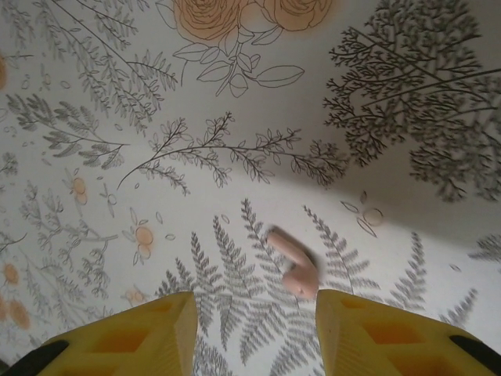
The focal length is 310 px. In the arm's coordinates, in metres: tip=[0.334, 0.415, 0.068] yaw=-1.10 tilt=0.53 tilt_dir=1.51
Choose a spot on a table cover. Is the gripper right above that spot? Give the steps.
Table cover: pixel (95, 95)
Spot straight below the gripper: (302, 252)
Error right in the image: about -0.120 m
Error up in the image: about 0.075 m
Image right, in the arm's axes = (cos(yaw), sin(yaw)) = (cos(-1.10), sin(-1.10)) = (0.454, -0.891)
Image up, in the arm's axes = (-sin(yaw), cos(yaw)) = (0.891, 0.454)
Move = error right * image right + error up * image up = -0.120 * (0.454, -0.891) + 0.075 * (0.891, 0.454) = (0.012, 0.141) m
New position = tip + move = (0.334, 0.415) + (0.012, 0.141) = (0.346, 0.556) m
Length of the move = sqrt(0.012^2 + 0.141^2) = 0.142 m
Lined up (within 0.02 m)? 0.142 >= 0.02, so no
